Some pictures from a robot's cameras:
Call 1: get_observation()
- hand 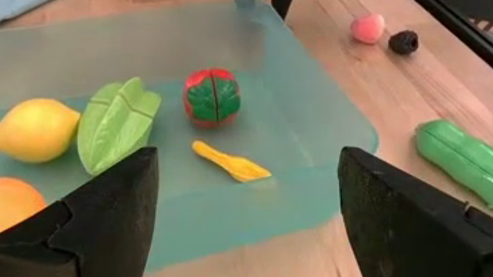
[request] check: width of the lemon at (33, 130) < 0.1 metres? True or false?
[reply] True
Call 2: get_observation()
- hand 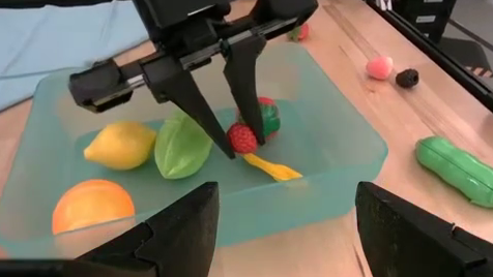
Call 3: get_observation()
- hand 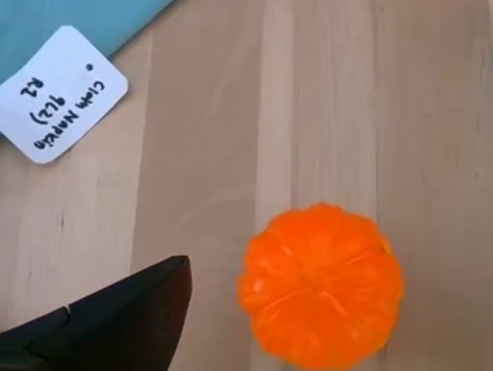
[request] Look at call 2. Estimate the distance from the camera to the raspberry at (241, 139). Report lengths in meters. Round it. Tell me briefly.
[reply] Around 0.25 metres.
